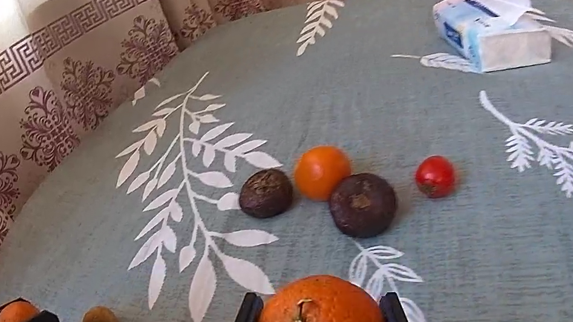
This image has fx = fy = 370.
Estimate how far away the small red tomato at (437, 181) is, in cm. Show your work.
True size ≈ 2.7 cm
Edges: (426, 158), (445, 196)
Size in pixels = √((445 − 426)² + (196 − 158)²) = 42 px
Distance from the camera = focal length × true size ÷ size in pixels = 370 × 2.7 ÷ 42 = 23.8 cm
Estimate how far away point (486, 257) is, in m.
0.20
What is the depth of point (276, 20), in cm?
54.8
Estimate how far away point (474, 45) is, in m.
0.32
